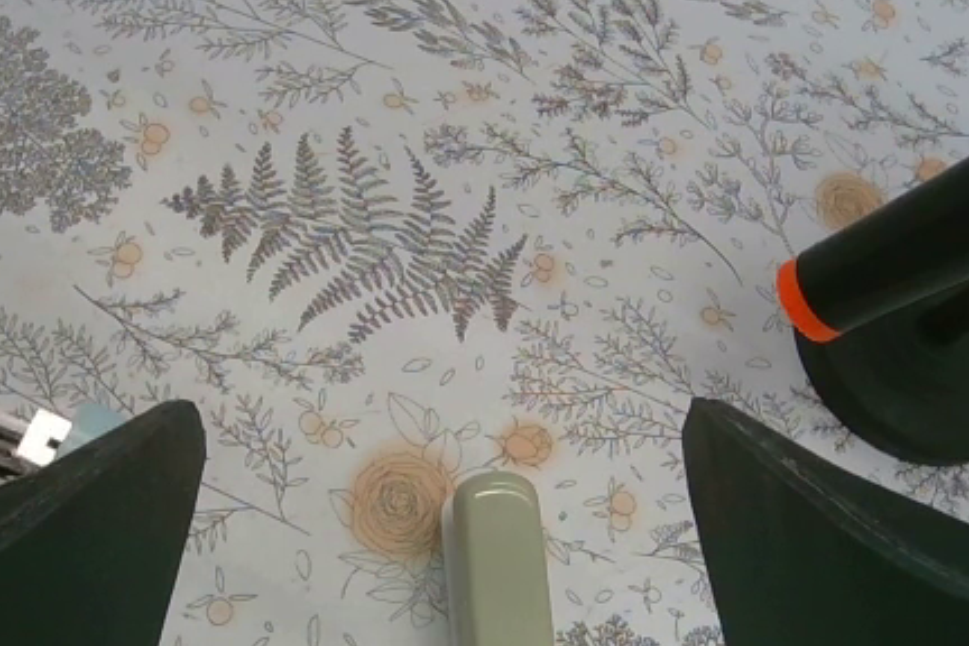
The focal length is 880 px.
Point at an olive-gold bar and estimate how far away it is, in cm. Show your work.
Location: (501, 633)
Endpoints: (452, 644), (553, 634)
Span in the image = sqrt((553 - 452)^2 + (644 - 634)^2) = 101 px
Actual span ≈ 3.4 cm
Depth = focal length * actual span / span in the image = 880 * 3.4 / 101 = 29.6 cm
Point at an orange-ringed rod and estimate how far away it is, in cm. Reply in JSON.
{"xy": [918, 261], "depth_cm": 27.7}
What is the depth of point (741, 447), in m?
0.121
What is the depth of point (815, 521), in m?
0.096
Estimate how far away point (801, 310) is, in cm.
30.6
